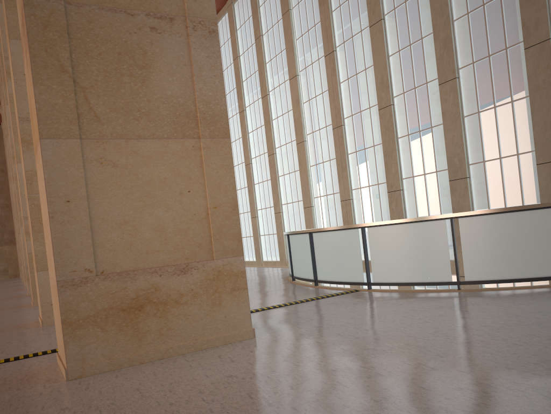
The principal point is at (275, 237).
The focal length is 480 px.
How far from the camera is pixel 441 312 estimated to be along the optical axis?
28.5ft

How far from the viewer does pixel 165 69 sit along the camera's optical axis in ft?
25.8

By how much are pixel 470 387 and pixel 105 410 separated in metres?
3.98

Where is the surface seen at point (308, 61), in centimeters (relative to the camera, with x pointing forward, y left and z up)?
(2447, -170, 908)

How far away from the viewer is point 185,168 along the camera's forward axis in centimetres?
795

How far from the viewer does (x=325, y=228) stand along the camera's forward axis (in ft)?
44.9

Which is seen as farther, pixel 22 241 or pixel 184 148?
pixel 22 241

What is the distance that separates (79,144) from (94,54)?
145 centimetres

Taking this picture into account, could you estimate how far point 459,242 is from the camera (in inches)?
679

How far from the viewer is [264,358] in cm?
689

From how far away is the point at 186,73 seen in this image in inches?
316

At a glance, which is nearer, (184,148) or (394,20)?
(184,148)

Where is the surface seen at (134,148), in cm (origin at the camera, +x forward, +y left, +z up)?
(756, 224, 142)

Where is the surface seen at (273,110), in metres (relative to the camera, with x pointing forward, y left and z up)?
(28.11, 0.14, 7.55)

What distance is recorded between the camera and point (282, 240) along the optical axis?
93.2 ft

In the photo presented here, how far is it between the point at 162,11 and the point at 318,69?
17059 millimetres

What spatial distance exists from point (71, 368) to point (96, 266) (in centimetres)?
151

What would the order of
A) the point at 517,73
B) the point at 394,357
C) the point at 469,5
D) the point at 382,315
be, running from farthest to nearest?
the point at 469,5, the point at 517,73, the point at 382,315, the point at 394,357

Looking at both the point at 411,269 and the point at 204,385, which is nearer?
the point at 204,385

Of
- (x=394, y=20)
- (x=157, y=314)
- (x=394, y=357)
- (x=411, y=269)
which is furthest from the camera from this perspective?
(x=394, y=20)

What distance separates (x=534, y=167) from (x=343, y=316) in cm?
924

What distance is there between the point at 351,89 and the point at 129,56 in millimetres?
15815

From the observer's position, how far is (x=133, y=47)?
7620mm
